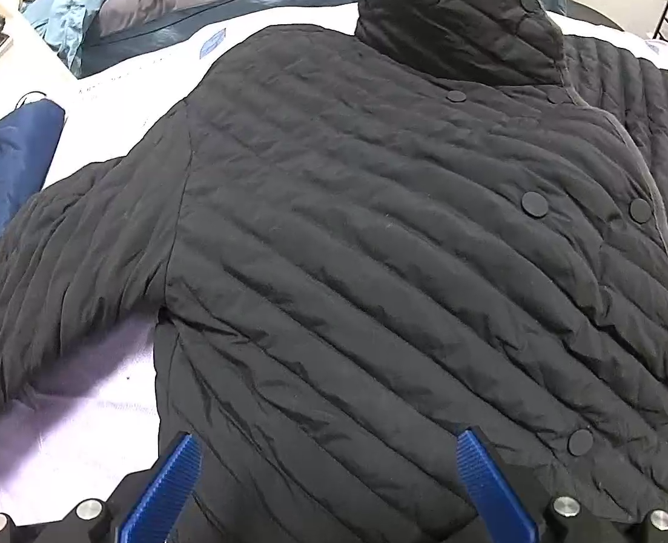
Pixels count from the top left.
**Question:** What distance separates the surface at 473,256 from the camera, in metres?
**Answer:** It's roughly 0.165 m from the lens.

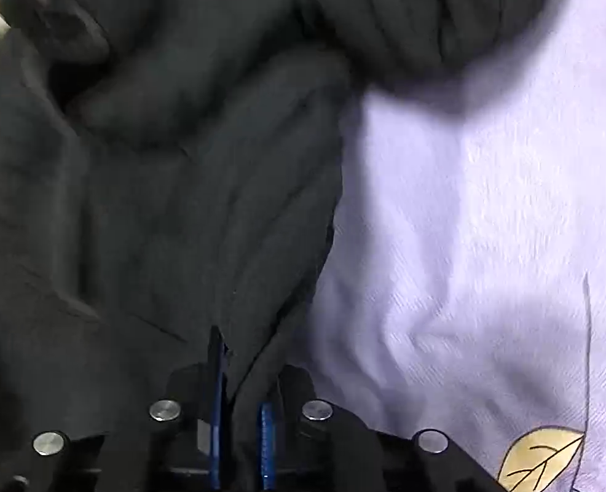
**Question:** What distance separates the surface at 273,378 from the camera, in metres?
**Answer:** It's roughly 0.096 m from the lens.

